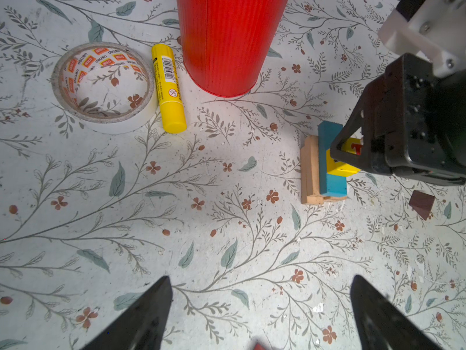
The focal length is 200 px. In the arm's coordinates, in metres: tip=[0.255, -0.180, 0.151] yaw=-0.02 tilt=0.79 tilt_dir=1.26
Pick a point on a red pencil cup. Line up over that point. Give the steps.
Red pencil cup: at (228, 29)
Spot straight below the gripper: (223, 259)
Error right in the picture ≈ -0.017 m (measured in the arm's xy plane; from this camera angle, the point appears right of the landing spot)
Error up in the picture ≈ 0.193 m
Picture right, in the arm's axes = (cos(yaw), sin(yaw)) = (cos(-0.02), sin(-0.02)) = (1.000, -0.020)
Picture up, in the arm's axes = (-sin(yaw), cos(yaw)) = (0.020, 1.000)
Move = error right * picture right + error up * picture up = -0.017 * (1.000, -0.020) + 0.193 * (0.020, 1.000) = (-0.013, 0.193) m
Goal = tip + move = (0.255, -0.180) + (-0.013, 0.193) = (0.242, 0.013) m
Distance to move = sqrt((-0.013)^2 + 0.193^2) = 0.193 m
Lined up before moving (within 0.02 m)? 0.193 >= 0.02, so no
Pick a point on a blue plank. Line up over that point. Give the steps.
Blue plank: at (331, 183)
Spot straight below the gripper: (223, 259)
Error right in the picture ≈ 0.118 m
Error up in the picture ≈ 0.080 m
Picture right, in the arm's axes = (cos(yaw), sin(yaw)) = (cos(-0.02), sin(-0.02)) = (1.000, -0.020)
Picture up, in the arm's axes = (-sin(yaw), cos(yaw)) = (0.020, 1.000)
Move = error right * picture right + error up * picture up = 0.118 * (1.000, -0.020) + 0.080 * (0.020, 1.000) = (0.120, 0.078) m
Goal = tip + move = (0.255, -0.180) + (0.120, 0.078) = (0.375, -0.102) m
Distance to move = sqrt(0.120^2 + 0.078^2) = 0.143 m
Lined up before moving (within 0.02 m)? 0.143 >= 0.02, so no
